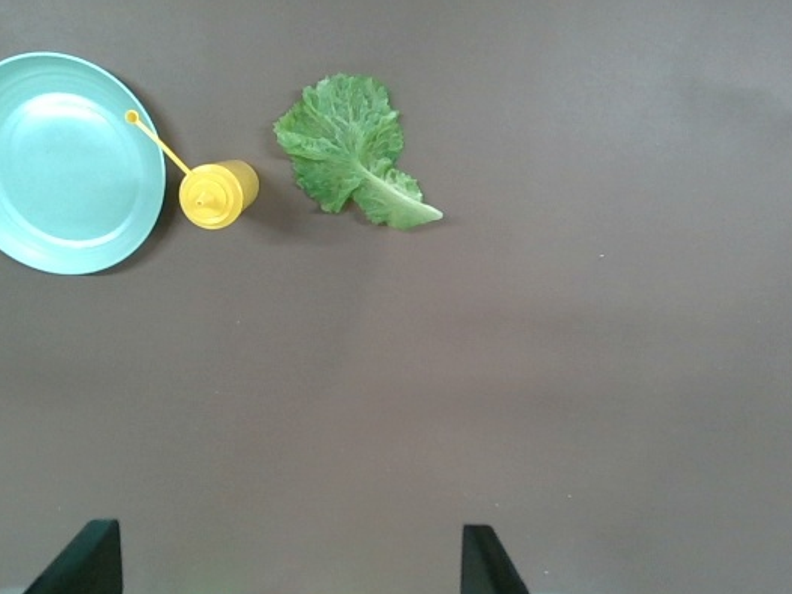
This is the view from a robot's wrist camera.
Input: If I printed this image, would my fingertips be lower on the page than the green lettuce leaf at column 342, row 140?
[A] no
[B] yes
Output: B
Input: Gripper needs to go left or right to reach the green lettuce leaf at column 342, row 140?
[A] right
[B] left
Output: A
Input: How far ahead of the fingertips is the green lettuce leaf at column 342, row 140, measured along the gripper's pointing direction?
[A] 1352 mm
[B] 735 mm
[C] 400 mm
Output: C
